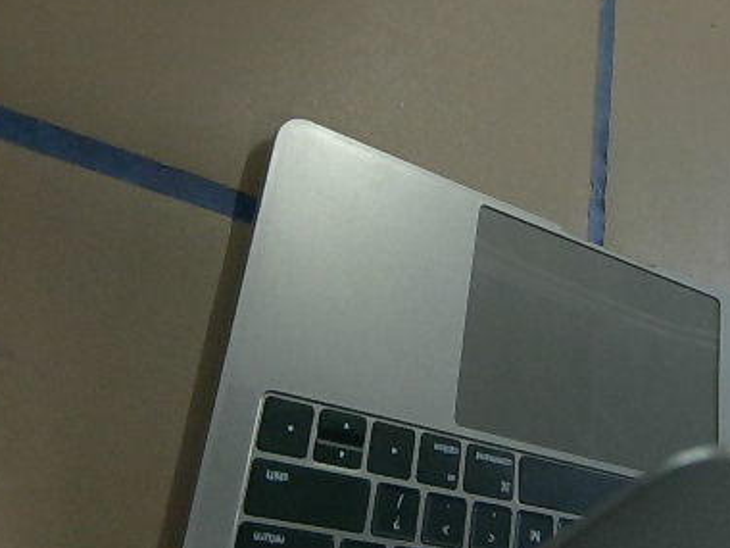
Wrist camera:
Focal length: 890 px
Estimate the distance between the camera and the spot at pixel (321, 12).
0.337m

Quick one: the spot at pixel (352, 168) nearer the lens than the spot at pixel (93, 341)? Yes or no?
No

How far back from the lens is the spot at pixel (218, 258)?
0.296m

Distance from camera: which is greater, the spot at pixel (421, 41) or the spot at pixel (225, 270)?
The spot at pixel (421, 41)

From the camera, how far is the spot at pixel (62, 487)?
0.260m

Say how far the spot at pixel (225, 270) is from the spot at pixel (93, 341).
0.047m

